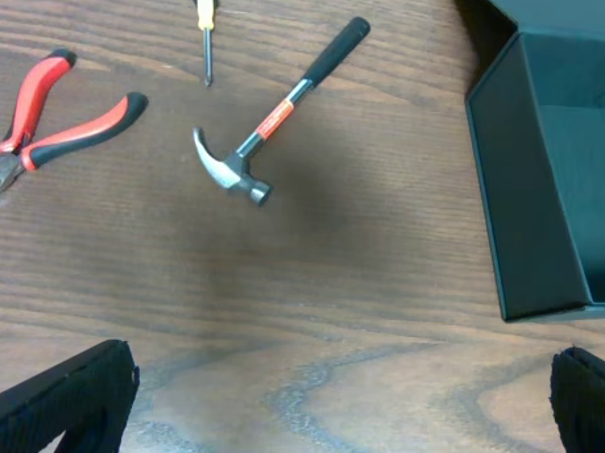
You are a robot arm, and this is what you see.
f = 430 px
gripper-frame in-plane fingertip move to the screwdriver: 10.5 centimeters left / 6.2 centimeters up
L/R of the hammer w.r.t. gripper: left
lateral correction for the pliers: left
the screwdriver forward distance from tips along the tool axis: 27.9 centimeters
